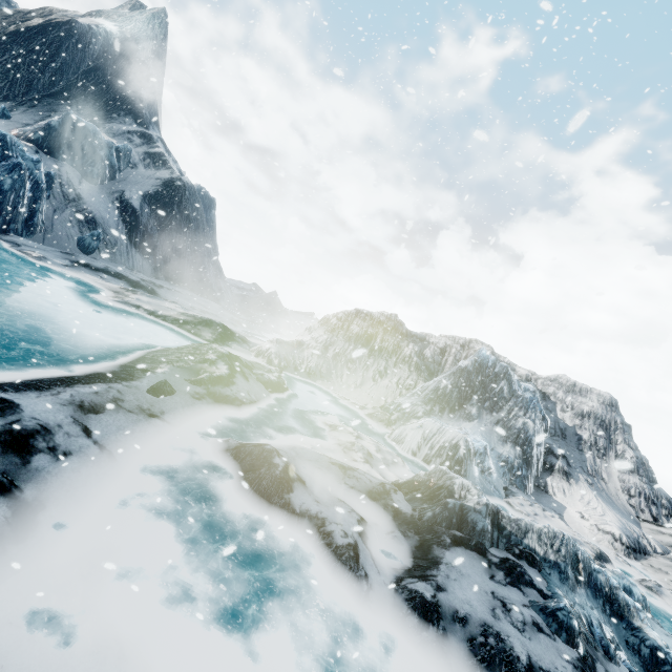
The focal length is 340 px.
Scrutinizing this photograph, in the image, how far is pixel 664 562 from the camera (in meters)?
10.8

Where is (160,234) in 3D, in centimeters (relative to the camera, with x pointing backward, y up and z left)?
(-3106, 937, 1626)

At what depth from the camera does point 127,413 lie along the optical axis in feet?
19.5

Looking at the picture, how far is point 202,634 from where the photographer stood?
329 centimetres

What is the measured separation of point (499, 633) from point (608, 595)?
3365 millimetres

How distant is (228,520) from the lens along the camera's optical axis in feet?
16.2

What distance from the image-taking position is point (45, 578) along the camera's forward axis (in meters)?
3.08

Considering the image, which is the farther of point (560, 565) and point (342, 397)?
point (342, 397)

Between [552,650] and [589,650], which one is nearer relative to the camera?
[552,650]

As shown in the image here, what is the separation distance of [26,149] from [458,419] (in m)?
34.1

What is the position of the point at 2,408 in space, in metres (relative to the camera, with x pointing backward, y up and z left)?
(-4.31, -0.94, 4.28)

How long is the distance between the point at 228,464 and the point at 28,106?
154 feet

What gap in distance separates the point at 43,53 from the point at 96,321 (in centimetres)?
4458

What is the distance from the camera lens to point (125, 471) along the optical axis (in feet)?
15.7

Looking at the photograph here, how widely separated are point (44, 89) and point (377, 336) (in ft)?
147

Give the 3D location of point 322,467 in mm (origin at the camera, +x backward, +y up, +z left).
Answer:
(-7414, -2908, 290)

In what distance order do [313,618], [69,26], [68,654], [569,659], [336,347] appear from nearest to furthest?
1. [68,654]
2. [313,618]
3. [569,659]
4. [336,347]
5. [69,26]

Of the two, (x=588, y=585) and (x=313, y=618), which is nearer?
(x=313, y=618)

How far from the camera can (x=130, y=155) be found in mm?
33594

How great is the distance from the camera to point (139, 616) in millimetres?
3150

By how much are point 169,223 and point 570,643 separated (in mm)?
36684

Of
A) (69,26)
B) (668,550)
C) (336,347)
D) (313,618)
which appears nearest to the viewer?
(313,618)

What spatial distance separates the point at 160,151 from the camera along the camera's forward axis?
123ft
